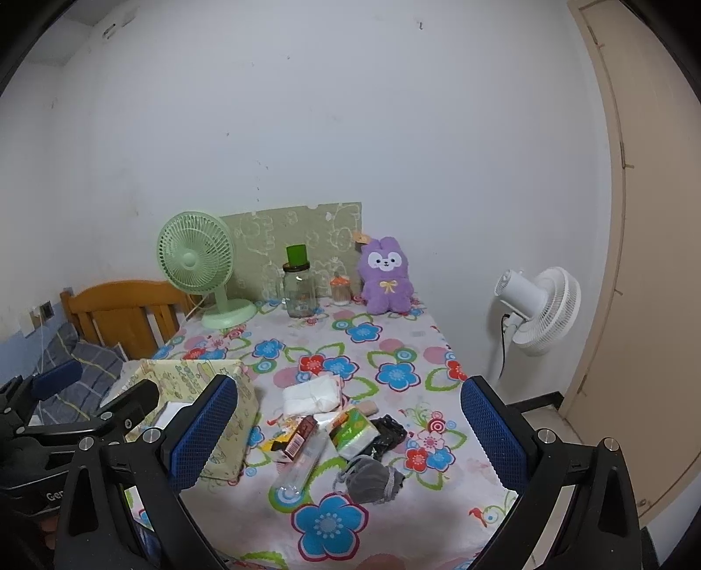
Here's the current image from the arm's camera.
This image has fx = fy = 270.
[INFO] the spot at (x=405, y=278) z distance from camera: 70.8 cm
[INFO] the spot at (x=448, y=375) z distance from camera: 44.8 cm
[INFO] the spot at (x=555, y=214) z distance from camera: 72.4 cm
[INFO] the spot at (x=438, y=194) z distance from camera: 72.2 cm
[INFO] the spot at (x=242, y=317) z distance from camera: 70.9 cm
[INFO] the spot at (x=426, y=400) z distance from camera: 39.7 cm
